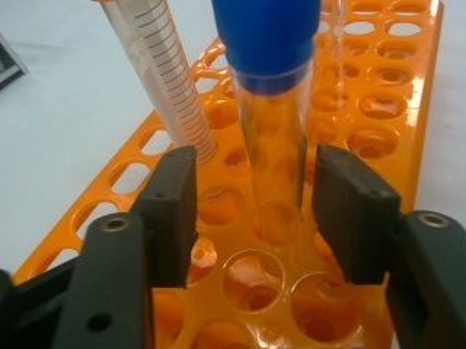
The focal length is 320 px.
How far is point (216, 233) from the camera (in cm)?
10.9
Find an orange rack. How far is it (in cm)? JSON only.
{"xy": [374, 109], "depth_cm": 13.8}
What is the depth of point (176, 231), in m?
0.071
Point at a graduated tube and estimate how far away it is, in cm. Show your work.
Pixel: (165, 80)
Edges: (143, 85), (187, 62)
Size in the image = √((187 - 143)² + (85 - 62)²) = 50 px
Actual size ≈ 1.6 cm
Distance from the camera = focal length · actual size / size in the image = 320 · 1.6 / 50 = 10.2 cm
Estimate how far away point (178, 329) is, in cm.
9.6
